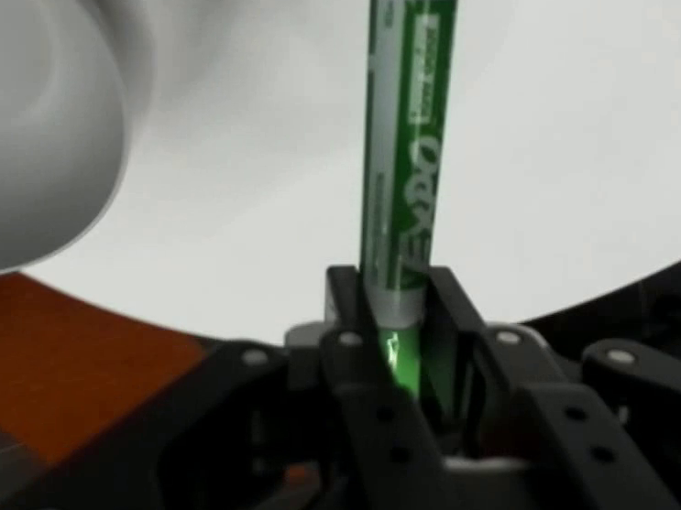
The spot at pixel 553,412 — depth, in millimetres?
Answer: Estimated at 102 mm.
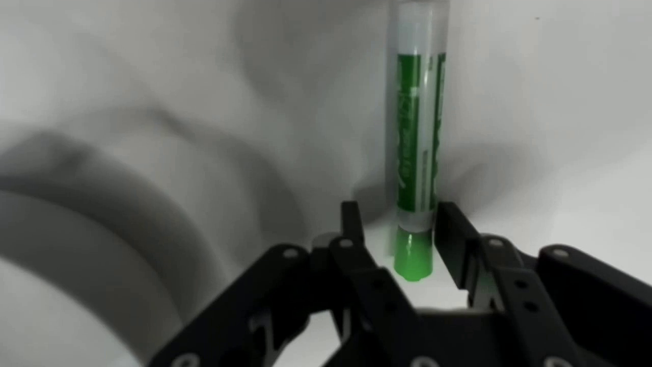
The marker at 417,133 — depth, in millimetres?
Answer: Estimated at 149 mm.
